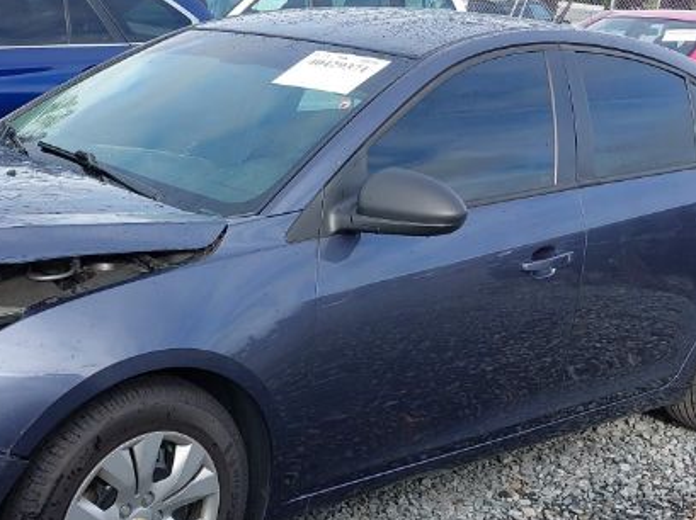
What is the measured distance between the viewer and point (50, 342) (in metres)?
2.41

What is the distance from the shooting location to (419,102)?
3.31 metres

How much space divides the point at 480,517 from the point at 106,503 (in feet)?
5.23

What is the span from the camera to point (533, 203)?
3.55m

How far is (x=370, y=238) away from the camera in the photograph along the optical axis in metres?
3.06

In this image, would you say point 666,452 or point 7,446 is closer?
point 7,446

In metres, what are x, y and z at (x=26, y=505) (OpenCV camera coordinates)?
(-0.76, 0.58, 2.44)

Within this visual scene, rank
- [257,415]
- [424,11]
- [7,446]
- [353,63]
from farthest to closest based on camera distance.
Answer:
1. [424,11]
2. [353,63]
3. [257,415]
4. [7,446]

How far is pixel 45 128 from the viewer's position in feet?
11.9

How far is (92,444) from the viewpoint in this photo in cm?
250

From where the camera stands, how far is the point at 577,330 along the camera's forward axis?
12.2 ft

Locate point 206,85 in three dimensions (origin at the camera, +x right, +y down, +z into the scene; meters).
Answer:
(-0.47, -0.59, 3.57)

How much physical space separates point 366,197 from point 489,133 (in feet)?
2.45

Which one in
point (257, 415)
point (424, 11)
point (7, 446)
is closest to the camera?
point (7, 446)

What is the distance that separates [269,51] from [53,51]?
2642 millimetres

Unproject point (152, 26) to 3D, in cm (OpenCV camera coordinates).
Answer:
(-118, -141, 637)

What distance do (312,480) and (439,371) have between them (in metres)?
0.52

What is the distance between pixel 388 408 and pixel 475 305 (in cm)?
43

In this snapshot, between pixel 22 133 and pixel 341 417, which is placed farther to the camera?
pixel 22 133

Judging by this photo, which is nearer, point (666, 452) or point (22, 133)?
point (22, 133)

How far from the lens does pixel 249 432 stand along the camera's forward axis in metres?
2.90

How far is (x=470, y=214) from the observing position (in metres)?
3.38

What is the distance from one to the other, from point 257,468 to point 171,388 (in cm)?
44
